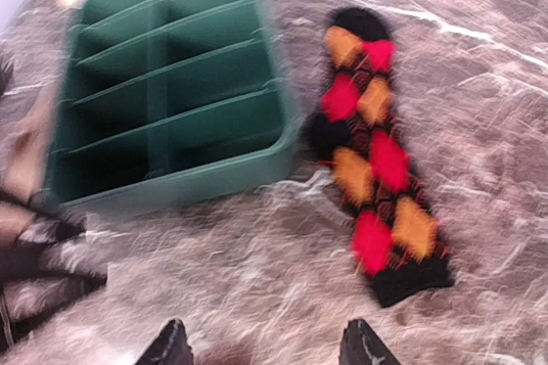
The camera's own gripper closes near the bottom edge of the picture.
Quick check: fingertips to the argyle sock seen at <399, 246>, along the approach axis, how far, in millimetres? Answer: 159 millimetres
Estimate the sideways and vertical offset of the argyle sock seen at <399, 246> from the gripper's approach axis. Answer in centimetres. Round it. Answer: 11 centimetres to the right, 8 centimetres down
